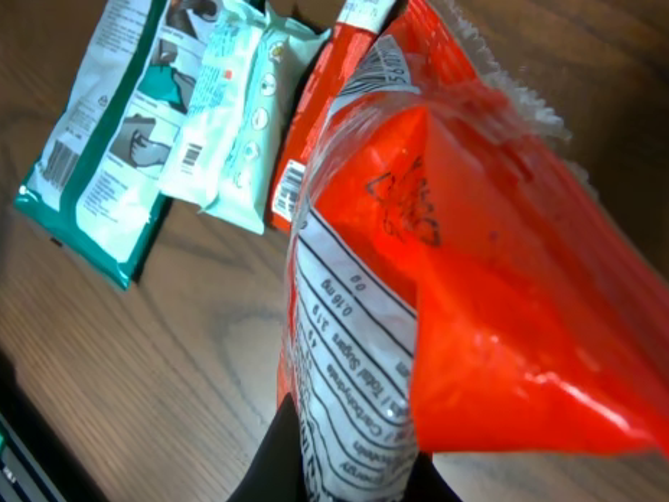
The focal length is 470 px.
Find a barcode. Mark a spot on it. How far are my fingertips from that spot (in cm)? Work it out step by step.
Where the fingertips would meet: pixel (327, 429), depth: about 9.5 cm
Barcode: pixel (283, 196), depth: about 27.3 cm
Ahead = object depth - fingertip depth = 27.3 - 9.5 = 17.8 cm
Right of the fingertips: about -2.6 cm
Down from the fingertips: about -7.0 cm
Distance = sqrt(ahead^2 + right^2 + down^2) = sqrt(17.8^2 + (-2.6)^2 + (-7.0)^2) = 19.3 cm
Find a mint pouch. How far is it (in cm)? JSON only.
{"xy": [91, 199], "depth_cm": 33.1}
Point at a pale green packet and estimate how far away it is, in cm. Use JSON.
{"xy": [264, 45], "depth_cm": 26.9}
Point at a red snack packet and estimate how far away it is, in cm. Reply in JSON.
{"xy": [309, 121], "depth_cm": 27.0}
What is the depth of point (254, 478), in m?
0.061
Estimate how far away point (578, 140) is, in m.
0.222
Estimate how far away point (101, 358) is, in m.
0.340
